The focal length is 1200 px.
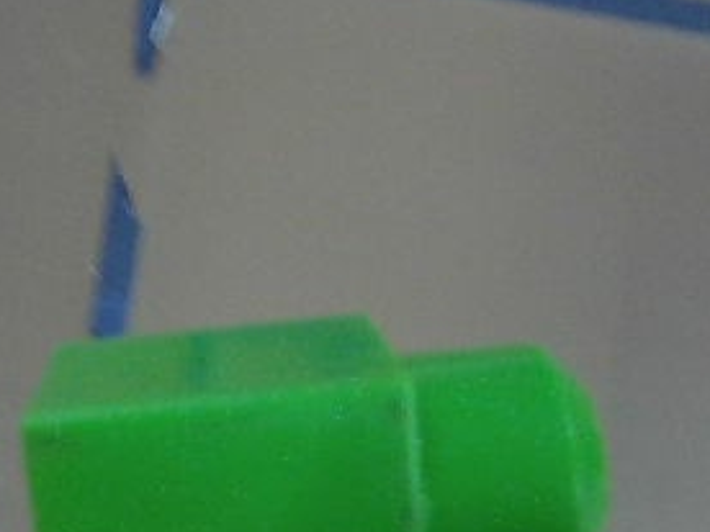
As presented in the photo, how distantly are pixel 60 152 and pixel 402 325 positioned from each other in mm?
103

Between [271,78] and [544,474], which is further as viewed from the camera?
[271,78]

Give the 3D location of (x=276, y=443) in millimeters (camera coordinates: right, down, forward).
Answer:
(-7, 17, 112)

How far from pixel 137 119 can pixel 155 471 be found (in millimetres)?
220

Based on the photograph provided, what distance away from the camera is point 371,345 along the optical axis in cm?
13.0

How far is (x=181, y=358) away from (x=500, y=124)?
0.219 meters

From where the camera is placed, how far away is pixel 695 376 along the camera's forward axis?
33.4 centimetres

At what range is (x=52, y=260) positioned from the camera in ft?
1.028

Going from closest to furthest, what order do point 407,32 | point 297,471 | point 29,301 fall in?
point 297,471 < point 29,301 < point 407,32

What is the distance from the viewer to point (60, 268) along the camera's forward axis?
313 mm

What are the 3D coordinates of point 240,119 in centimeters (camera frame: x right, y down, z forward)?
(-3.1, -4.0, 32.4)

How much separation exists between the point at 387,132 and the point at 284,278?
49mm

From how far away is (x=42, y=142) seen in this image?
0.316m

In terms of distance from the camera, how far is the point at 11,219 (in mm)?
313

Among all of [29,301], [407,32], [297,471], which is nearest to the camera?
[297,471]

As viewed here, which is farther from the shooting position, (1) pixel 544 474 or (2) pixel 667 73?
(2) pixel 667 73

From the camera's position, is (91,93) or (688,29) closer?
(91,93)

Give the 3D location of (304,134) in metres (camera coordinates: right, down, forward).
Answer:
(-0.014, -0.035, 0.326)

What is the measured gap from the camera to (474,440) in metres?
0.125

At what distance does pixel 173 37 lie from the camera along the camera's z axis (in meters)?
0.324

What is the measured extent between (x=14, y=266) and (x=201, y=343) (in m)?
0.192

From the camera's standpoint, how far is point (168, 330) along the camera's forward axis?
0.316 metres

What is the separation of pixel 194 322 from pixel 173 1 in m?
0.087
